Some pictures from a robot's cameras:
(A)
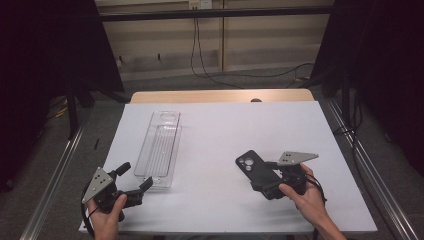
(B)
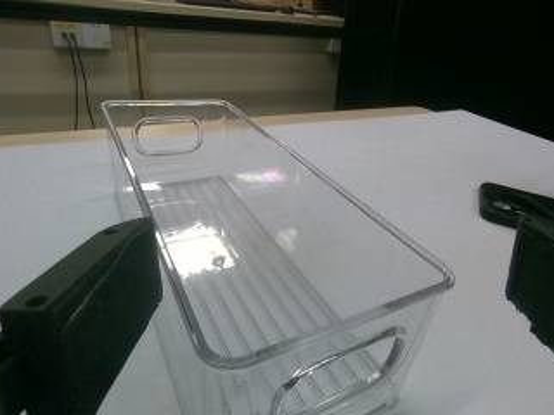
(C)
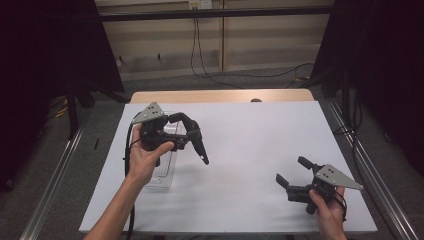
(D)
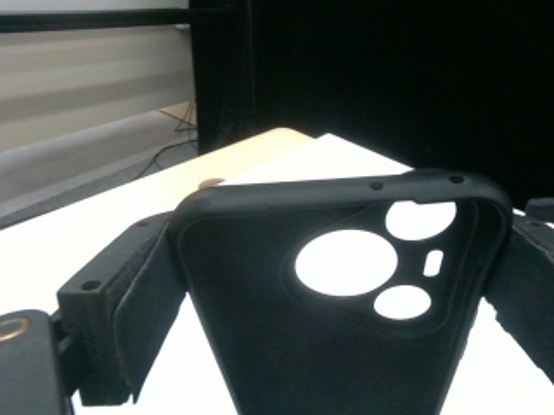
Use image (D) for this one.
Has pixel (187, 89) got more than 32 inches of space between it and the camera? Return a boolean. true
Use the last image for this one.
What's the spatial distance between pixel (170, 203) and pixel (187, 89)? around 59.9 inches
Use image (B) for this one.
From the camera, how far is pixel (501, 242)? around 12.1 inches
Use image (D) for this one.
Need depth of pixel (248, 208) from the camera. around 3.2 inches
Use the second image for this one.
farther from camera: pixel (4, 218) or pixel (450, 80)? pixel (450, 80)
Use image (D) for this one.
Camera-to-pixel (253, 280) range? around 3.6 inches
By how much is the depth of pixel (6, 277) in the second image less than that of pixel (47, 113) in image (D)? 46.7 inches
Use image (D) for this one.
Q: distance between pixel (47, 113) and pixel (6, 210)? around 15.7 inches
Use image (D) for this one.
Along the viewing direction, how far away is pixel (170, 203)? around 18.8 inches
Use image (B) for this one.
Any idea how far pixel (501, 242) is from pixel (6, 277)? around 14.1 inches
